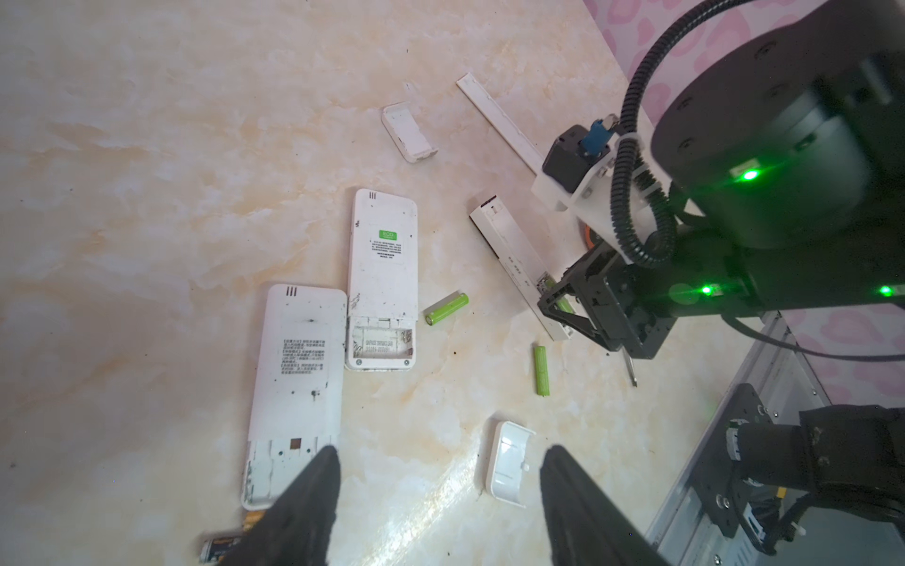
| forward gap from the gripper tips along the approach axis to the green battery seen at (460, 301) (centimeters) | 18 |
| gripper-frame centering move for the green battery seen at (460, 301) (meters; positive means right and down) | 0.02, 0.05 |
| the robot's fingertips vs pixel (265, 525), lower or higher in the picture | higher |
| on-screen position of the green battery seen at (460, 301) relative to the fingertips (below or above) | above |
